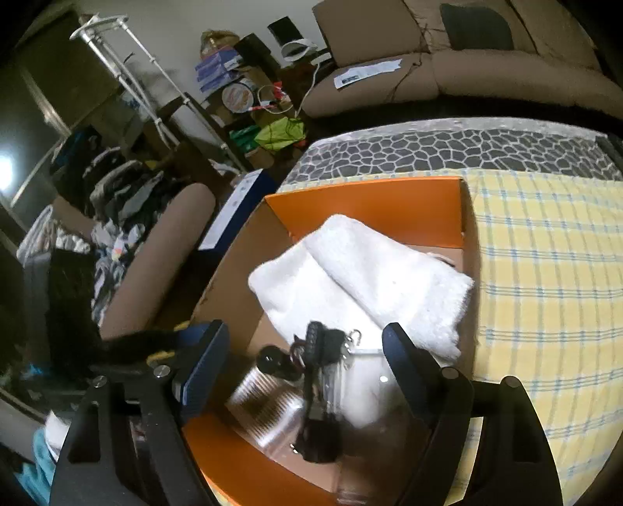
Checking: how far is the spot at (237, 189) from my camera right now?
920 mm.
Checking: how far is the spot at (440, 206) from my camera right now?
194 mm.
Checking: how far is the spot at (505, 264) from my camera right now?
187 mm.
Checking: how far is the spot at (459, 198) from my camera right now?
175 mm.
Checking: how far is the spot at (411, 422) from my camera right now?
147 mm.
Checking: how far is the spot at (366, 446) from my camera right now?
155 mm.
